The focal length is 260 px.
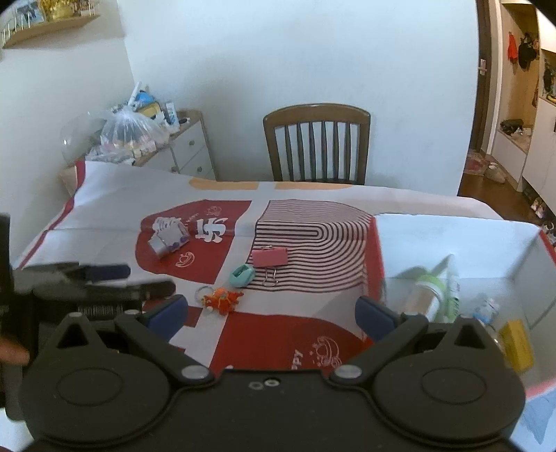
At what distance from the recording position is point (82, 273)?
212mm

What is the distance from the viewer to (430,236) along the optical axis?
27.3cm

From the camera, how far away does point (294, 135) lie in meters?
1.06

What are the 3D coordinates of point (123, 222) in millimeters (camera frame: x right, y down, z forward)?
(-342, -34, 519)

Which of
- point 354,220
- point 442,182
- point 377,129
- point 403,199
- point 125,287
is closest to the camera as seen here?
point 125,287

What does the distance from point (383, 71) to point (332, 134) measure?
1.208 ft

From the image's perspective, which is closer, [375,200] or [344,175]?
[375,200]

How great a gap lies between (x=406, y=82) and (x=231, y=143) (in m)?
0.84

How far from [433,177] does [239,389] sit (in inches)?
52.04

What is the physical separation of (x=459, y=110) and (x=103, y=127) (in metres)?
1.43

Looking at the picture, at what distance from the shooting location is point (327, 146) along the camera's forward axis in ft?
3.57

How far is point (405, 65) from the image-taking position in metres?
0.76

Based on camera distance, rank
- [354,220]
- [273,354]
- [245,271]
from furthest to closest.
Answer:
1. [354,220]
2. [245,271]
3. [273,354]

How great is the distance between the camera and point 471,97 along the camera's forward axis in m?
0.75

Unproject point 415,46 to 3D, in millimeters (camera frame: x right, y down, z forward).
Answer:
(557, -750, 691)

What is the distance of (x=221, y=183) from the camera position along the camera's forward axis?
0.59 metres

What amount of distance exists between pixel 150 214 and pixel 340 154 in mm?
875

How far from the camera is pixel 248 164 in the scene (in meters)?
1.23

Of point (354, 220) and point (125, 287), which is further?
point (354, 220)

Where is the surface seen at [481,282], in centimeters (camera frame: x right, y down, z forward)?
(30.9, 6.7, 28.8)

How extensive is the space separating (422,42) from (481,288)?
96.6cm

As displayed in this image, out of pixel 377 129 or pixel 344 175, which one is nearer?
pixel 377 129

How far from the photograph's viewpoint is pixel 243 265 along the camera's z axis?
362 mm
